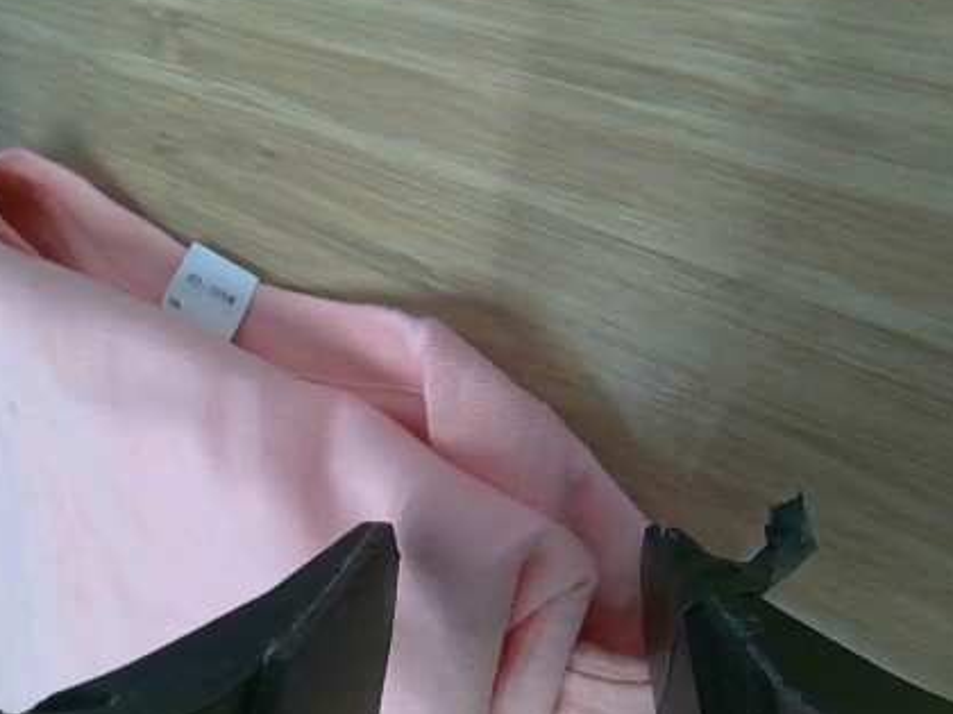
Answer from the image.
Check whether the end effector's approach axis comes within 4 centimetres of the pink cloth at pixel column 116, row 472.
nope
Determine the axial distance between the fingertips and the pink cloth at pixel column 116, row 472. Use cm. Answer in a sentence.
That'd be 4 centimetres.
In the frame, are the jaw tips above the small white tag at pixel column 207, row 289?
Nope.
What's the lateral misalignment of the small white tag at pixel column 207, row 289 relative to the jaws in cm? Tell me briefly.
Estimate: 7 centimetres left.
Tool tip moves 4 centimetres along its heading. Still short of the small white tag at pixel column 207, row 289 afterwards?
yep
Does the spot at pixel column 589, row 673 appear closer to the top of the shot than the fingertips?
Nope.
